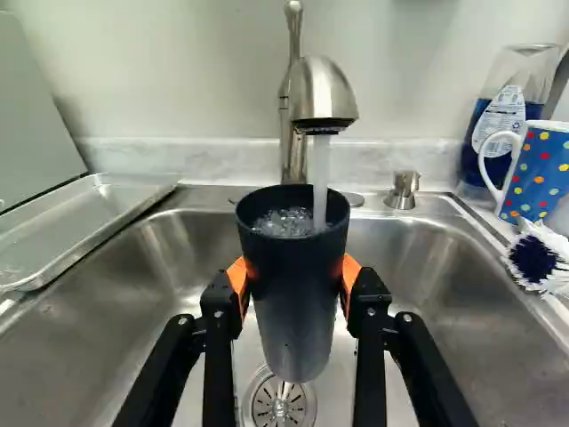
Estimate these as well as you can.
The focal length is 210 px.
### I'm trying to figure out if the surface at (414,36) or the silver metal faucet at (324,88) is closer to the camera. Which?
the silver metal faucet at (324,88)

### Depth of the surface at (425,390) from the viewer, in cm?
9.0cm

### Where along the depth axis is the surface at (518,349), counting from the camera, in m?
0.218m

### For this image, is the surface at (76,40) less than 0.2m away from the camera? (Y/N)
N

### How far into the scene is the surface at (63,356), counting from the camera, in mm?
246mm

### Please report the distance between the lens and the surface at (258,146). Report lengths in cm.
44.8cm

